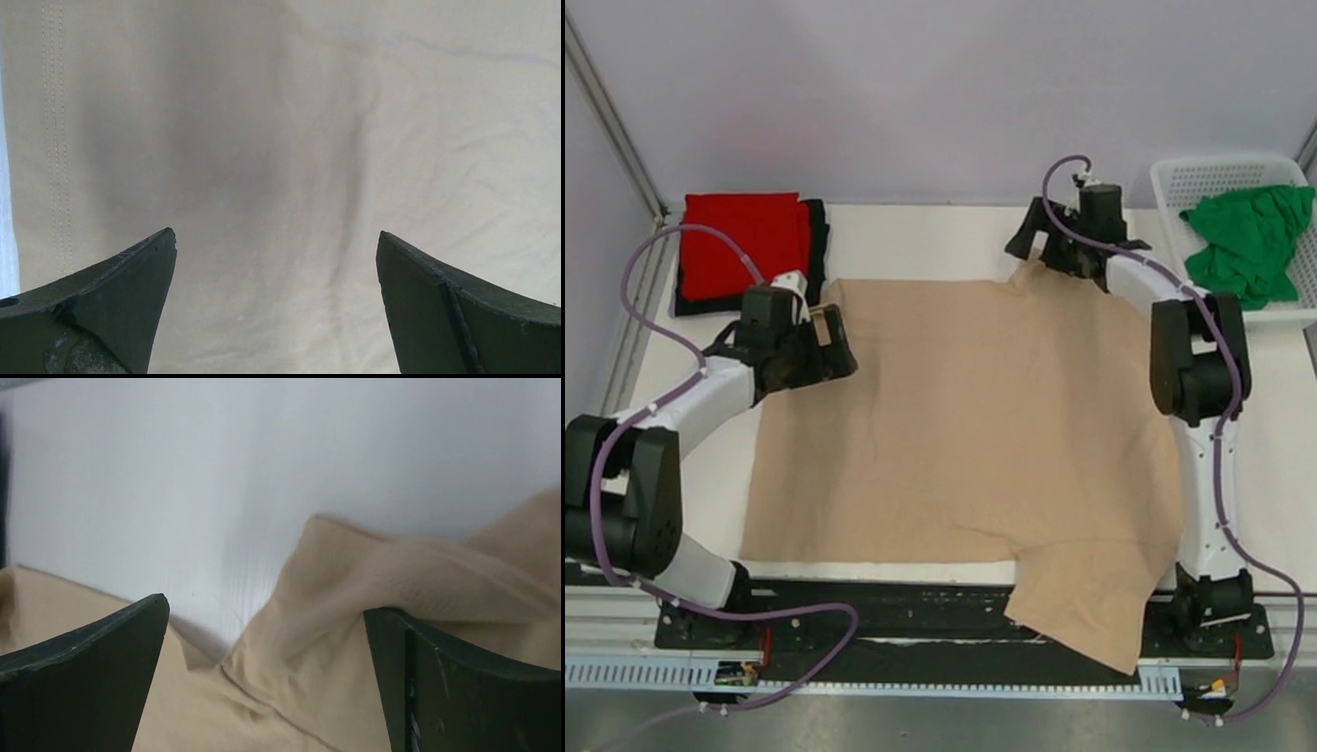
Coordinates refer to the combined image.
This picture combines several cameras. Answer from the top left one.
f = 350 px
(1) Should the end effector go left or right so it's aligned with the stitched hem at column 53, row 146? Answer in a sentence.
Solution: The side of the gripper that the stitched hem at column 53, row 146 is on is the left.
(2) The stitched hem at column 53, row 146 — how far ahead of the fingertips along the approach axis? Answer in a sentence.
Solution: The along-axis distance from the fingertips to the stitched hem at column 53, row 146 works out to 0.041 m.
